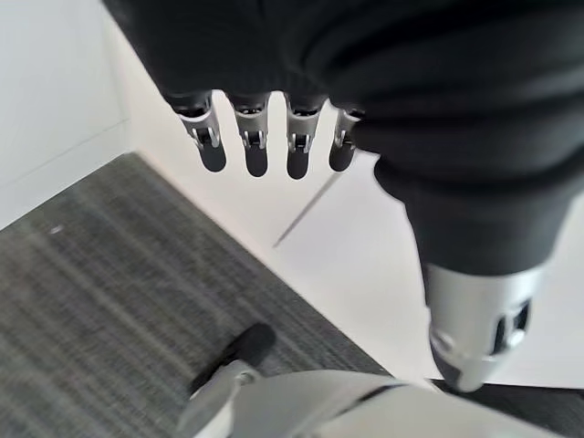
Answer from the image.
Need depth of the surface at <445, 368> from the camera. Use a full sentence. Answer: The z-distance from the camera to the surface at <445, 368> is 3.5 inches.
Is the surface at <70, 46> nearer the camera than the surface at <28, 247> is? Answer: yes
Find the distance between the surface at <170, 333> and the camera. Use a full sentence. Answer: From the lens, the surface at <170, 333> is about 22.4 inches away.
How far off is the surface at <215, 425> from whoever took this picture? Use a full sentence. Answer: From where the picture was taken, the surface at <215, 425> is about 11.2 inches away.
